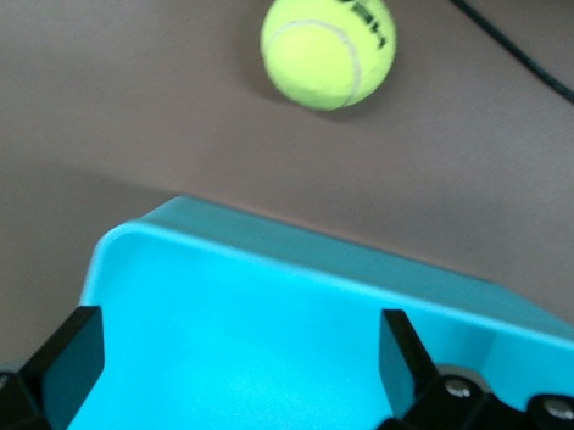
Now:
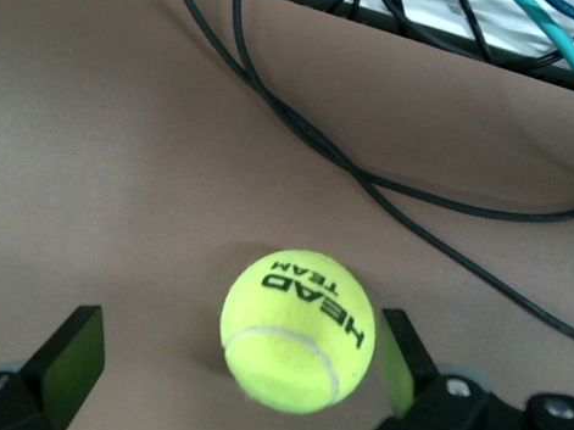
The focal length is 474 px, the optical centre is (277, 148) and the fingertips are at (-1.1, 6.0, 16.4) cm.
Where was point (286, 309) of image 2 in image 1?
[322, 7]
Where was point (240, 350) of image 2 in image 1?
[279, 44]
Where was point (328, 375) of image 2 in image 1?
[352, 64]
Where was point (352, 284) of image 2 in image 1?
[380, 2]
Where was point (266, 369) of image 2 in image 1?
[299, 58]
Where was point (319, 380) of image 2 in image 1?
[344, 68]
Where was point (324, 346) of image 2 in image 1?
[352, 38]
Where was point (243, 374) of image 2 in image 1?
[278, 66]
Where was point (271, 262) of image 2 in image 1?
out of view
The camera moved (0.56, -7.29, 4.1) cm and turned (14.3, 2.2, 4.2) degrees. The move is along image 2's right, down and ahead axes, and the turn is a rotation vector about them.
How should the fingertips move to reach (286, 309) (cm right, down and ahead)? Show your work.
In image 1: (322, 7)
Lens distortion: small
Corrected for the turn = (322, 7) rotated by (-14.3, -2.2, -4.2) degrees = (296, 127)
Parallax in y = 127 − 309 = -182 px
Pixels from centre = 127 − 148 = -21 px
Depth = (focal length × move down − pixels from centre × move ahead) / parallax = (474 × (-7.29) − (-21) × 4.1) / (-182) = (-3455.46 − (-86.1)) / (-182) = -3369.36 / (-182) = 18.5 cm
Right of the camera = (x − centre x) × depth / focal length = (286 − 277) × 18.5 / 474 = 0.4 cm
Down from the camera = (y − centre y) × depth / focal length = (309 − 148) × 18.5 / 474 = 6.3 cm
Offset = (right, down, depth) − fingertips = (0.4, 6.3, 18.5) − (-1.1, 6.0, 16.4) = (1.5, 0.3, 2.1) cm
If I closed now, would that point be between the fingertips? no
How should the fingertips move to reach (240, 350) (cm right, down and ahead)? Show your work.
In image 1: (279, 44)
Lens distortion: small
Corrected for the turn = (279, 44) rotated by (-14.3, -2.2, -4.2) degrees = (258, 165)
Parallax in y = 165 − 350 = -185 px
Pixels from centre = 165 − 148 = 17 px
Depth = (focal length × move down − pixels from centre × move ahead) / parallax = (474 × (-7.29) − 17 × 4.1) / (-185) = (-3455.46 − 69.7) / (-185) = -3525.16 / (-185) = 19.1 cm
Right of the camera = (x − centre x) × depth / focal length = (240 − 277) × 19.1 / 474 = -1.5 cm
Down from the camera = (y − centre y) × depth / focal length = (350 − 148) × 19.1 / 474 = 8.1 cm
Offset = (right, down, depth) − fingertips = (-1.5, 8.1, 19.1) − (-1.1, 6.0, 16.4) = (-0.4, 2.1, 2.7) cm
If I closed now, would that point be between the fingertips? no
